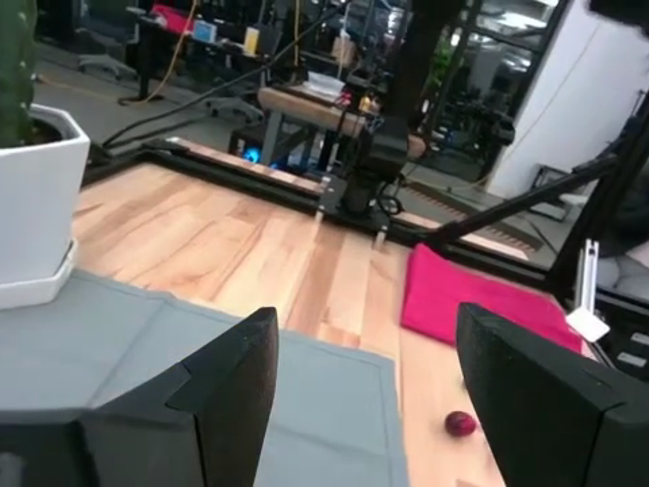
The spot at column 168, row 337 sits 14.9 in from the camera.
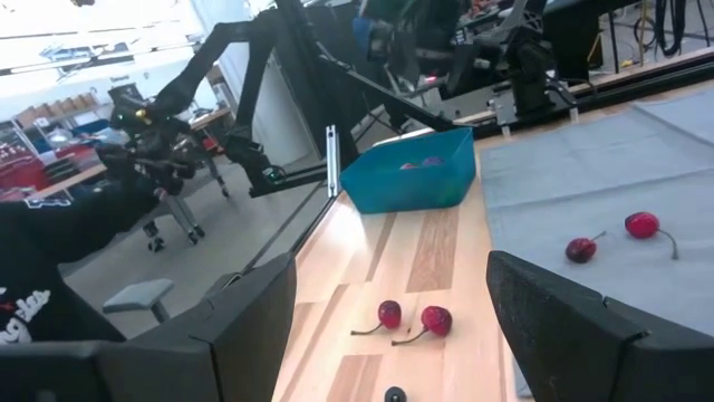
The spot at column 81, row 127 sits 151.1 in from the camera.
